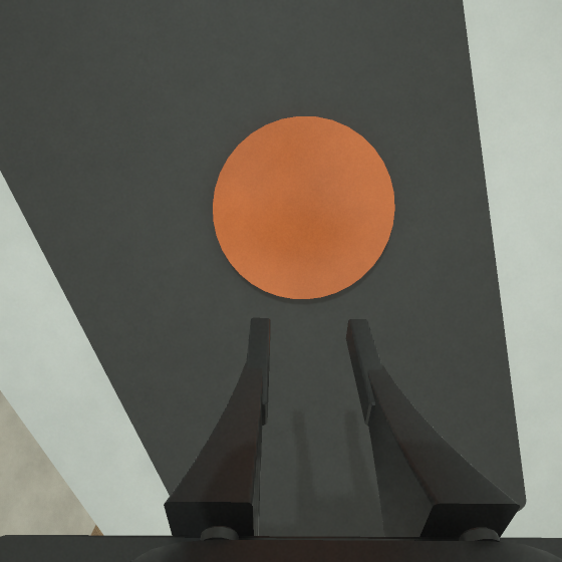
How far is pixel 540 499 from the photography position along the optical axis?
0.787 feet

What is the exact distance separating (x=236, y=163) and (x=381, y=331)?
11.4 centimetres

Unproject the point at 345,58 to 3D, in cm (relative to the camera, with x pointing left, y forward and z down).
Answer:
(-2.8, 16.1, -9.5)

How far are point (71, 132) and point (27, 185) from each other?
34 mm

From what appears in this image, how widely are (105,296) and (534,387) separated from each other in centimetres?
24.1

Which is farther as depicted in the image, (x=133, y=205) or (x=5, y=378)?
(x=5, y=378)

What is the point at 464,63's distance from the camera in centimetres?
16.1

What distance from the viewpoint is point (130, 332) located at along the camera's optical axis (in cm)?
20.4

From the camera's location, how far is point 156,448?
23.0cm

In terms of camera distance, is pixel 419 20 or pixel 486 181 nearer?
pixel 419 20

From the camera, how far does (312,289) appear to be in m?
0.190

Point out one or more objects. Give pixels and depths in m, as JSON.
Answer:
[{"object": "coaster", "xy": [303, 207], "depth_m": 0.177}]

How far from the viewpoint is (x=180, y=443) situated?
228mm

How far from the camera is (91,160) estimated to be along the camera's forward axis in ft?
0.577

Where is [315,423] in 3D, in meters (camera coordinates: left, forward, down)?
(-0.020, 0.222, 0.083)

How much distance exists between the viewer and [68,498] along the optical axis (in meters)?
0.608

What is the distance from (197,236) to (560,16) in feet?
0.598

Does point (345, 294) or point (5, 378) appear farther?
point (5, 378)
